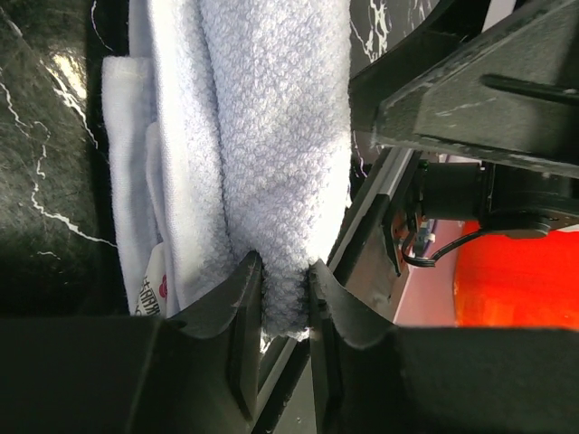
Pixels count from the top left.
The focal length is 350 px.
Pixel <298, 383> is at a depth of 22.1 cm.
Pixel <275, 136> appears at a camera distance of 12.3 cm.
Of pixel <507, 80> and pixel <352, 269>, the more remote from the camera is pixel <352, 269>.
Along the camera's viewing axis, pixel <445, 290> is 61.7 cm out.
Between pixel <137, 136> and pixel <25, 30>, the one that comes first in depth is pixel <25, 30>.
